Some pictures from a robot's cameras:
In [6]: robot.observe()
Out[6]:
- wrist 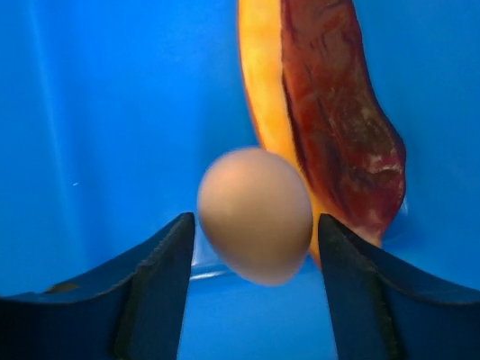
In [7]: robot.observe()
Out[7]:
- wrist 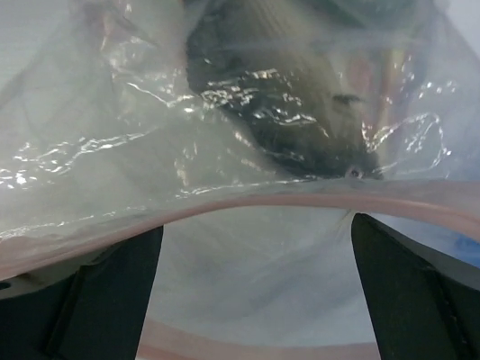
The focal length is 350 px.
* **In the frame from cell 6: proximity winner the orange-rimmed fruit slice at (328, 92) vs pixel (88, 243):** the orange-rimmed fruit slice at (328, 92)
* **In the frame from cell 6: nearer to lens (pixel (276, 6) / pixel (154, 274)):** pixel (154, 274)
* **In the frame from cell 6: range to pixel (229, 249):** 14.6 centimeters
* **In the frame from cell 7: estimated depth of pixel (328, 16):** 22.3 centimeters
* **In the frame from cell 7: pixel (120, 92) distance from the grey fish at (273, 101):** 8.5 centimeters
